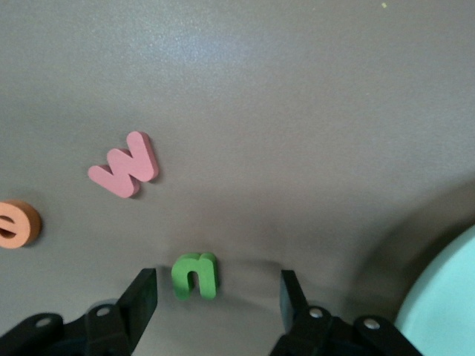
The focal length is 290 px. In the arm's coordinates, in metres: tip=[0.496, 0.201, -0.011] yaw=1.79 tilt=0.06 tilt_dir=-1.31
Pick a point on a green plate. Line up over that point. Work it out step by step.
Green plate: pixel (445, 297)
Going straight down, the gripper lands at: (220, 283)
Offset right in the picture ~ 0.118 m
Offset up in the picture ~ -0.001 m
Picture right, in the arm's axes = (cos(yaw), sin(yaw)) = (cos(1.79), sin(1.79)) = (-0.217, 0.976)
Picture up, in the arm's axes = (-sin(yaw), cos(yaw)) = (-0.976, -0.217)
Move = offset right * picture right + offset up * picture up = 0.118 * (-0.217, 0.976) + (-0.001) * (-0.976, -0.217) = (-0.025, 0.115) m
Target = tip + move = (0.496, 0.201) + (-0.025, 0.115) = (0.471, 0.316) m
Length of the move = sqrt((-0.025)**2 + 0.115**2) = 0.118 m
Lined up already (within 0.02 m)? 0.118 >= 0.02, so no
